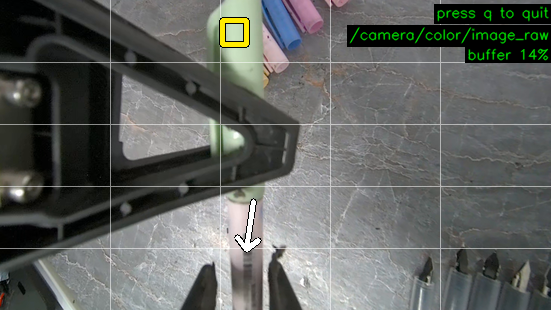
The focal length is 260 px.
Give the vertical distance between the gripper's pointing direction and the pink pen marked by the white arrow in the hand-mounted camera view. Up: 0.019 m
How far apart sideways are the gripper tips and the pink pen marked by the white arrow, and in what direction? Right: 0.003 m
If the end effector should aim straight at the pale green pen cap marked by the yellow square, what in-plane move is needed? Left: 0.000 m and up: 0.078 m
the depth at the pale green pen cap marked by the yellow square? 0.074 m
